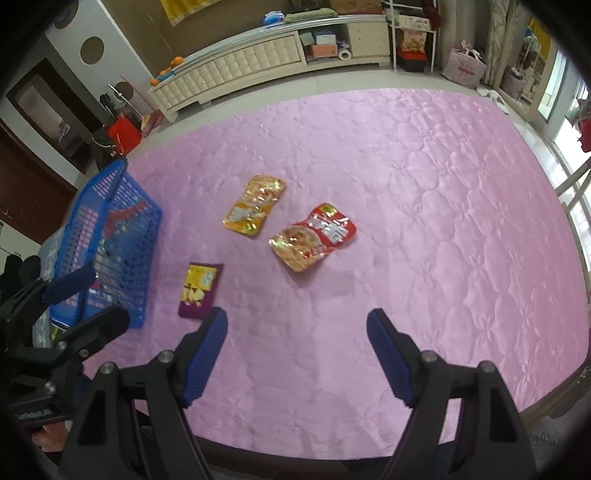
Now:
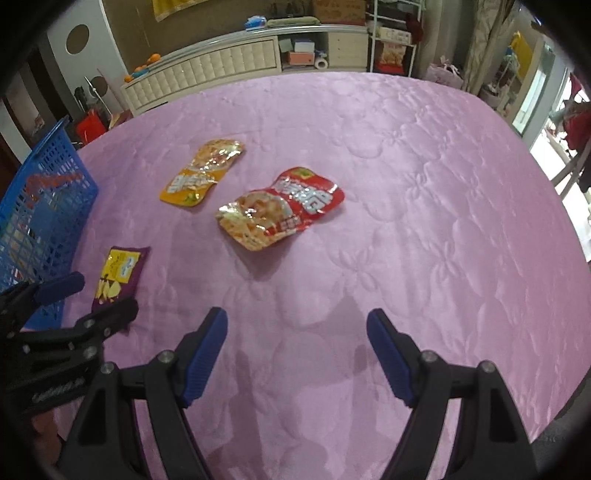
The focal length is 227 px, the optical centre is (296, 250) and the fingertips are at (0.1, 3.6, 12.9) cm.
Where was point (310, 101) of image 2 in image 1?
[335, 133]
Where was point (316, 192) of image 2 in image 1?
[336, 228]
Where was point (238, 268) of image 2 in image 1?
[287, 280]
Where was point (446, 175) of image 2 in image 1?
[440, 203]
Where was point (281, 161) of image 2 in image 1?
[313, 198]
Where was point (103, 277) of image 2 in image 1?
[186, 286]
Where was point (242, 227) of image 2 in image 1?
[289, 252]
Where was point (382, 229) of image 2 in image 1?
[381, 253]
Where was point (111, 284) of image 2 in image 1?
[195, 291]
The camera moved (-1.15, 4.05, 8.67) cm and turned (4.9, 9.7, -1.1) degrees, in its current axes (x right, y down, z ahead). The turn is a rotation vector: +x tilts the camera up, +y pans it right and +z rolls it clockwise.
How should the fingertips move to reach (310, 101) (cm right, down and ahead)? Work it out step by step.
Match in image 1: (335, 133)
Lens distortion: too large to triangulate
Depth by eye ≈ 25.4 cm
Right of the camera ≈ 1.8 cm
Down from the camera ≈ -19.8 cm
Offset = (right, down, depth) − fingertips = (1.8, -19.8, 25.4) − (0.1, 3.6, 12.9) = (1.7, -23.4, 12.5) cm
Would closing now pinch that exact spot? no
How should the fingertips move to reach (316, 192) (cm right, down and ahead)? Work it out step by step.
Match in image 1: (336, 228)
Lens distortion: small
Corrected for the turn = (336, 228) rotated by (-4.9, -9.7, 1.1) degrees = (297, 248)
Shift in y = 248 − 192 = 56 px
Pixels from centre = 248 − 250 = -2 px
Depth = (focal length × move down − pixels from centre × move ahead) ÷ shift = (227 × 4.05 − (-2) × 8.67) ÷ 56 = (919.35 − (-17.34)) ÷ 56 = 936.69 ÷ 56 = 16.7 cm
Right of the camera = (x − centre x) × depth ÷ focal length = (316 − 296) × 16.7 ÷ 227 = 1.5 cm
Down from the camera = (y − centre y) × depth ÷ focal length = (192 − 250) × 16.7 ÷ 227 = -4.3 cm
Offset = (right, down, depth) − fingertips = (1.5, -4.3, 16.7) − (0.1, 3.6, 12.9) = (1.4, -7.9, 3.8) cm
Would closing now pinch that exact spot? no
